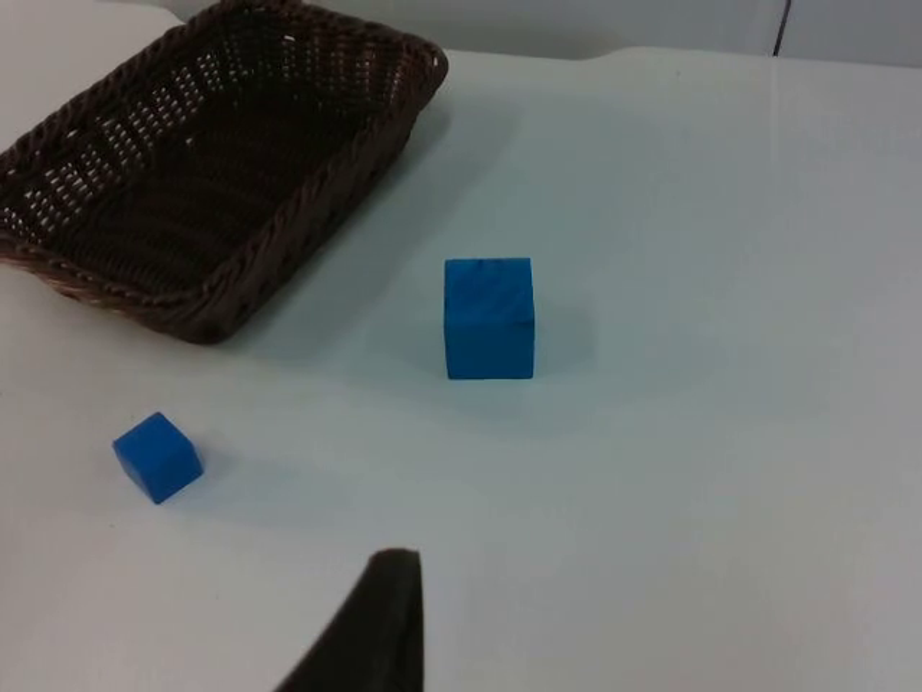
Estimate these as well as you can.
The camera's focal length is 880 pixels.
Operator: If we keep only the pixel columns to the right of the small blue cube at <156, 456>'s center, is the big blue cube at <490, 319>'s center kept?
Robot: Yes.
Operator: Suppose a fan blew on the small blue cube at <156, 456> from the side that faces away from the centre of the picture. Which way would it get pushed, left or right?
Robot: Right.
